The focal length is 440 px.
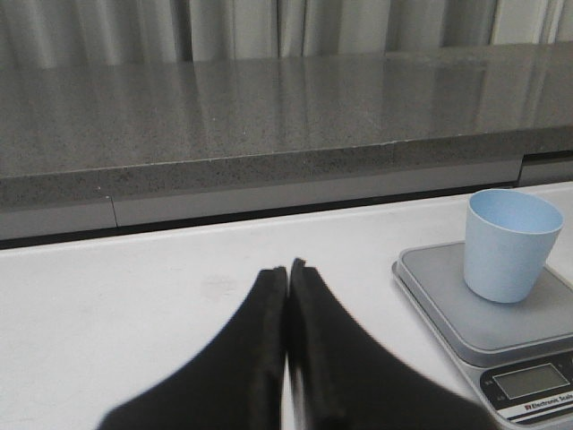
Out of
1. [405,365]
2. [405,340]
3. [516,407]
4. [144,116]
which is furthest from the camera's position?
[144,116]

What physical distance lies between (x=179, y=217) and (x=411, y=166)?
327 millimetres

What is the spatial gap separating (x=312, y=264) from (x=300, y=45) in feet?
2.53

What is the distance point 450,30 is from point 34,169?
111.8cm

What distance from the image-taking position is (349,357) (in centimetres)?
7.4

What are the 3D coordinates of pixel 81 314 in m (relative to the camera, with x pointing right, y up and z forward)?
(-0.209, -0.121, 0.449)

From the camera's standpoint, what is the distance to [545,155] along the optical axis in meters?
0.68

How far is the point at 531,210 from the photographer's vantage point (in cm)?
40.5

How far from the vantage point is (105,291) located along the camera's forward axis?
47.9 centimetres

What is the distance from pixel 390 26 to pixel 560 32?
0.50 meters

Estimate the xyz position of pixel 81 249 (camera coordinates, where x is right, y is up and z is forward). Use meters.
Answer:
(-0.257, -0.068, 0.550)

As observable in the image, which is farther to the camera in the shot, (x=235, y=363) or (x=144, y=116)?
(x=144, y=116)

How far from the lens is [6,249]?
21.75 inches

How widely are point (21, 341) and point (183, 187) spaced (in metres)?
0.23

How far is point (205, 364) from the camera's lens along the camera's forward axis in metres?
0.07

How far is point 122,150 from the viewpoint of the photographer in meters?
0.58

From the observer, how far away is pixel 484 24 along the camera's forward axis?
4.016 feet

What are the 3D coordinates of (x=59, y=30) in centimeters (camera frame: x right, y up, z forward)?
(-52.5, 37.8, 102.0)

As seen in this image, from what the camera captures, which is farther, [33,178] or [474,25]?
[474,25]

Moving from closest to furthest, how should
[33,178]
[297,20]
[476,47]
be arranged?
1. [33,178]
2. [297,20]
3. [476,47]

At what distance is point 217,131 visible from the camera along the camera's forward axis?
0.64 m

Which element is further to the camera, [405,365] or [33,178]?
[33,178]

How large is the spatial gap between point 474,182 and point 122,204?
20.04 inches
